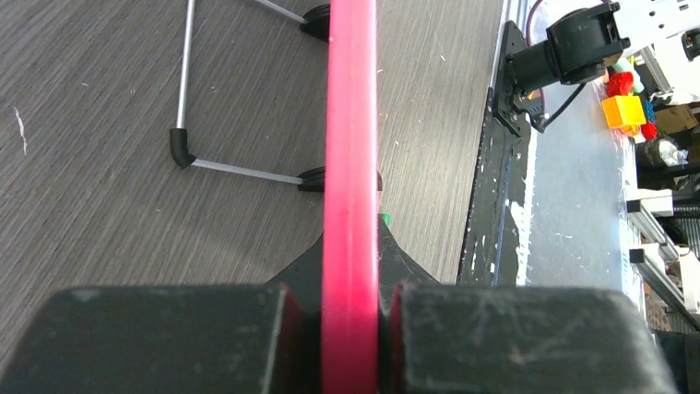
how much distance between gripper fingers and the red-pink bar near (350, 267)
Roughly 94 mm
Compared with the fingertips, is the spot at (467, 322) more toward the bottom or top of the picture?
Bottom
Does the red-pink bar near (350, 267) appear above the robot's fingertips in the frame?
No
